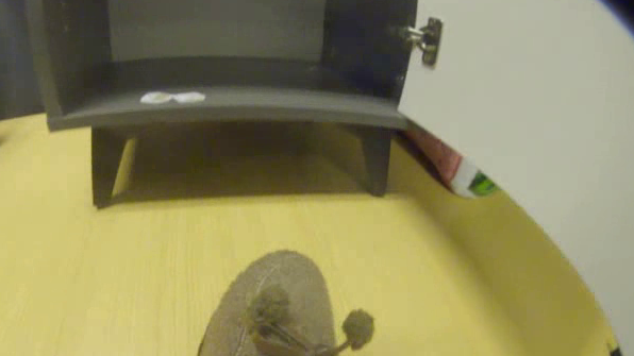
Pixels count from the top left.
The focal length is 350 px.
From this vantage point, how far off is the point at [428, 168]? Answer in cm.
54.2
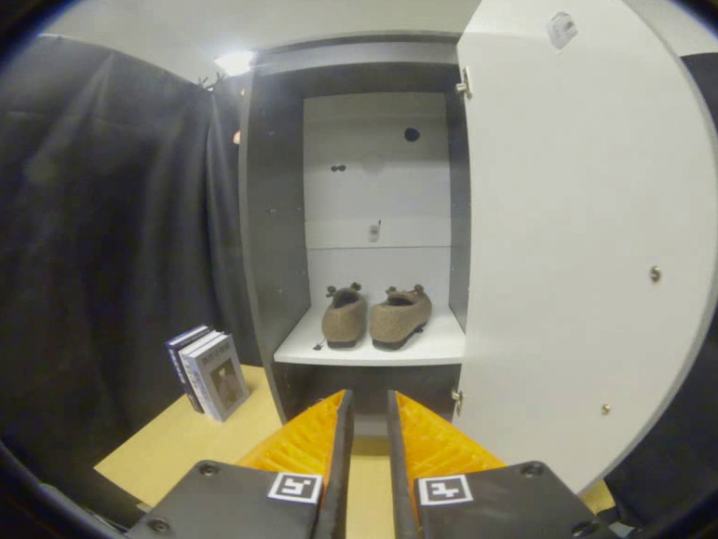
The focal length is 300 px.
From this vantage point, how far off is the open shoe cabinet @ [270, 235]? Answer in cm.
52.6
